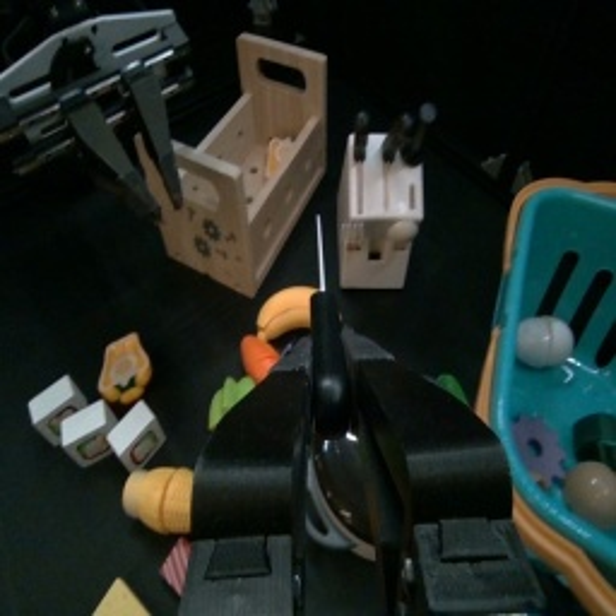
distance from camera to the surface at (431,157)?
0.561 m.

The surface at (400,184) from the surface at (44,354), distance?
0.403 m.

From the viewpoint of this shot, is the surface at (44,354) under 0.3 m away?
No.

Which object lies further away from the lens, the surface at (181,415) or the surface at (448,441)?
The surface at (181,415).

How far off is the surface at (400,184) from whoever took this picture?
0.352 m.

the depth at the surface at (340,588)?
0.290 m.

